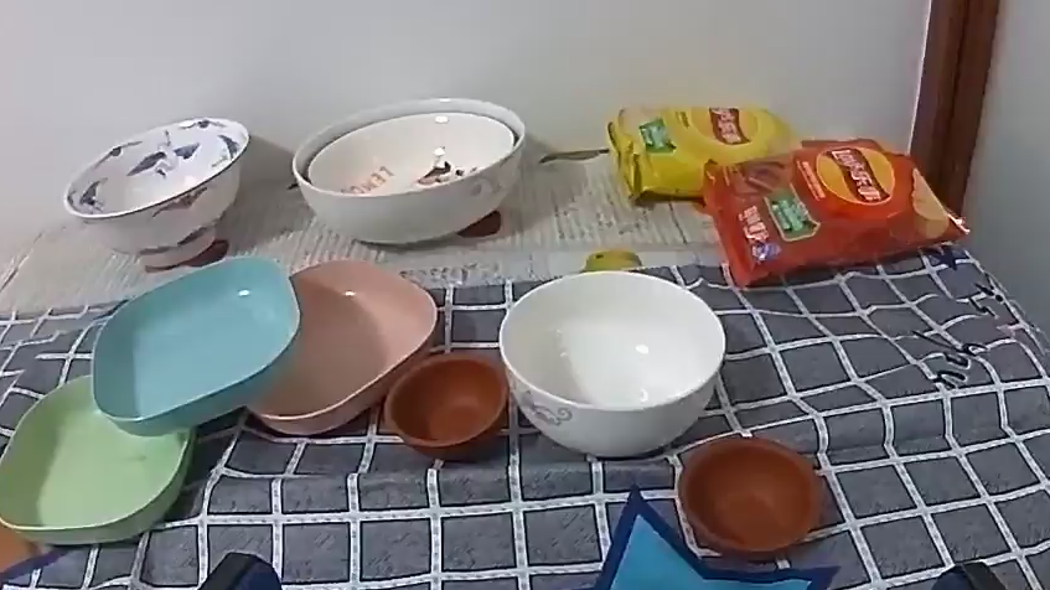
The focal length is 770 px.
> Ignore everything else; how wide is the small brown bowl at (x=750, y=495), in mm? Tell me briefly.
The real-world width of the small brown bowl at (x=750, y=495) is close to 73 millimeters.
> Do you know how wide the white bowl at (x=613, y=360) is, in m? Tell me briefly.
For the white bowl at (x=613, y=360), the width is 0.118 meters.
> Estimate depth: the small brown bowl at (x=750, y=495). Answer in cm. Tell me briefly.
Along the camera's viewing axis, the small brown bowl at (x=750, y=495) is 38.6 centimeters out.
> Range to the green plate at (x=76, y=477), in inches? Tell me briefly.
The distance from the camera to the green plate at (x=76, y=477) is 15.7 inches.
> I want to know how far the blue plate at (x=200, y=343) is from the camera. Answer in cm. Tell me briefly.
In this image, the depth of the blue plate at (x=200, y=343) is roughly 45.4 centimeters.
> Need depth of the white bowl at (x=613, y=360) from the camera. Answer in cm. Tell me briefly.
The white bowl at (x=613, y=360) lies at roughly 45.9 centimeters from the camera.
